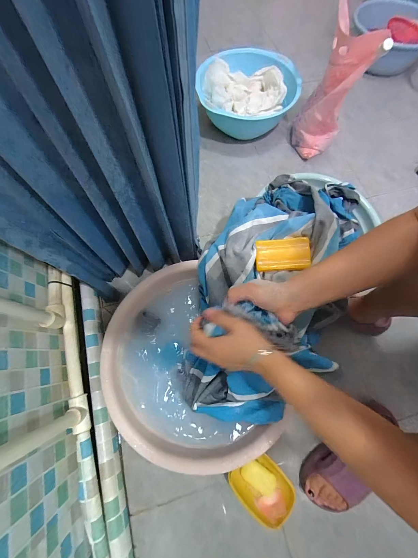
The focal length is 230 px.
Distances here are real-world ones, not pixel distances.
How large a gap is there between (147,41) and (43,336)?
1.487 ft

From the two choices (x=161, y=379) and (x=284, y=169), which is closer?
(x=161, y=379)

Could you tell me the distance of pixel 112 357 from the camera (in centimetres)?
45.1

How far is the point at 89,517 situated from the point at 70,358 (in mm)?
246

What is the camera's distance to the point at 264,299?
1.078ft

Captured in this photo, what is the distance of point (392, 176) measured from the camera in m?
0.807

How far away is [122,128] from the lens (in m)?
0.295

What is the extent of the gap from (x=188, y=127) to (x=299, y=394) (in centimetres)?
36.4

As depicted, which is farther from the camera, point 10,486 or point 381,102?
point 381,102

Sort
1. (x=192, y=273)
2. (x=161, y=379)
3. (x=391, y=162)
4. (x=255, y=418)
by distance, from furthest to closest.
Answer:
(x=391, y=162) > (x=192, y=273) > (x=161, y=379) > (x=255, y=418)

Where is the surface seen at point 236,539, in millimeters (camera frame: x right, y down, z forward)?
(57, 532, 464)

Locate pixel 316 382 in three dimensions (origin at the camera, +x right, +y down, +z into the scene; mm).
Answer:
(132, 127, 278)

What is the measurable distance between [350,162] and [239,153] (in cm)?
41.4

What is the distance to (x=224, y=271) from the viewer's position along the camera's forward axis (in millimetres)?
474

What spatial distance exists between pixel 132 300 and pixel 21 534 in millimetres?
347

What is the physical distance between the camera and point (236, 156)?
80.8 cm

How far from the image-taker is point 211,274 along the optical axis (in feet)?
1.517

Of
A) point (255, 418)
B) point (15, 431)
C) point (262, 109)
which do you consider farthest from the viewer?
point (262, 109)

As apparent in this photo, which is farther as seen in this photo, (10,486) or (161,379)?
(161,379)

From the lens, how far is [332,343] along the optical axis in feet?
1.892

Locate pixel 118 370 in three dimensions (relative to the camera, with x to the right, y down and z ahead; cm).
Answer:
(-17.8, 18.0, 44.6)

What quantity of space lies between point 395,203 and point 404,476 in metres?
0.826

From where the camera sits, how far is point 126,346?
0.467m
